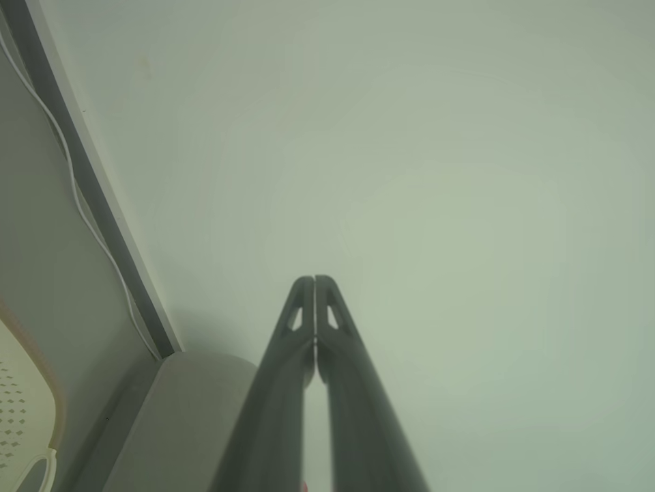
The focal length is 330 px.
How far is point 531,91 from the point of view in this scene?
56.2 centimetres

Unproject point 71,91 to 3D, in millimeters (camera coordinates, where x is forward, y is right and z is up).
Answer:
(579, -458, 277)

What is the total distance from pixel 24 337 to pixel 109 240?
42.4 centimetres

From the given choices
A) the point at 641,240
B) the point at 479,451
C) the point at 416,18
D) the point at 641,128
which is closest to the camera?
the point at 416,18

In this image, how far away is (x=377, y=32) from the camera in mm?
529

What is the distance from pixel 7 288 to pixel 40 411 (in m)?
0.23

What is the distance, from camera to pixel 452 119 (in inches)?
23.26

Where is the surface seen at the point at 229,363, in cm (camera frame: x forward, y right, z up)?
(73.9, -21.9, -26.4)

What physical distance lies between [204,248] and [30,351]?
407 mm

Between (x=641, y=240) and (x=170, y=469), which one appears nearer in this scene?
(x=170, y=469)

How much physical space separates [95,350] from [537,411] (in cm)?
121.2

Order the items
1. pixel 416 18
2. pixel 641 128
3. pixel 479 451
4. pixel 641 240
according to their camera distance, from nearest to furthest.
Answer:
pixel 416 18 < pixel 641 128 < pixel 641 240 < pixel 479 451

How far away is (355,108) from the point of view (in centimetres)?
58.8

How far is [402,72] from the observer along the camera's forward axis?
1.827ft

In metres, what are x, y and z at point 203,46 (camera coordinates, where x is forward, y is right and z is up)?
(0.546, -0.202, 0.327)

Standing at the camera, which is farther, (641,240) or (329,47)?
(641,240)

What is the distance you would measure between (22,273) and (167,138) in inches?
13.34

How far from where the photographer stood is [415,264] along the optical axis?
744mm

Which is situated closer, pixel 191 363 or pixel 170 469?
pixel 170 469

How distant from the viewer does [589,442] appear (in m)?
1.05

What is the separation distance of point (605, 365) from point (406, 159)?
804 mm

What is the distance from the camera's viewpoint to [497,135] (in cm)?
59.9

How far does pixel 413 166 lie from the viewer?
0.64 m
